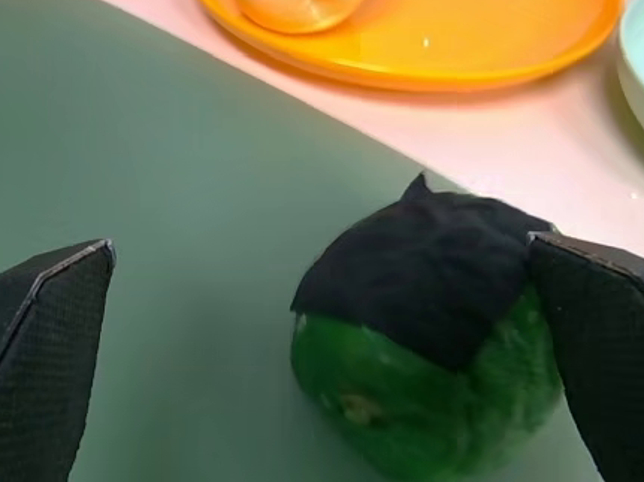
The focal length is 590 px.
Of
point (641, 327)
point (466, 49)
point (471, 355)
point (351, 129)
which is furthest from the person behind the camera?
point (466, 49)

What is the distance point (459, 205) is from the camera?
0.121 m

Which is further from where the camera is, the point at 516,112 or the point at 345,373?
the point at 516,112

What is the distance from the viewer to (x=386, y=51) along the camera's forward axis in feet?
0.804

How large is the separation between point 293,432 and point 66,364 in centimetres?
6.7

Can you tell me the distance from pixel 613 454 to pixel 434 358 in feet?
0.095

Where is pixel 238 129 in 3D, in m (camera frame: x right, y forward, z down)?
(-0.029, 0.204, -0.039)

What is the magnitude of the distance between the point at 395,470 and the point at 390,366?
0.027 m

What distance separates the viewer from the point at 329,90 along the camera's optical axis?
0.227 m

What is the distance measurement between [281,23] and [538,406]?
18.2cm

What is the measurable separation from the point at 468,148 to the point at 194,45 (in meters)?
0.117

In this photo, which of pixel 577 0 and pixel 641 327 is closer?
pixel 641 327

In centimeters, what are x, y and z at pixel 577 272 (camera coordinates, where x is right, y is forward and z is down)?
(3.6, 8.9, 0.4)

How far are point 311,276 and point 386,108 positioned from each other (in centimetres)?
11.9

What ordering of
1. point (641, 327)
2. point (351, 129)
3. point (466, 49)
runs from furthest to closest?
point (466, 49) > point (351, 129) > point (641, 327)

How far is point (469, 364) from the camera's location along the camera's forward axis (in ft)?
0.332

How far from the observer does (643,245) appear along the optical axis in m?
0.192

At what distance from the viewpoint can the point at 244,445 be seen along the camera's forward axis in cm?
12.7

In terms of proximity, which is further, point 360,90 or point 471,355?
point 360,90

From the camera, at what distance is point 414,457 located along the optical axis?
0.110m

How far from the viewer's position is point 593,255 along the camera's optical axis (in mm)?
86

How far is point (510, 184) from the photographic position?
0.203 m

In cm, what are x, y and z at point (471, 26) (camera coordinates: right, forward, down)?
(6.6, 26.5, -9.5)
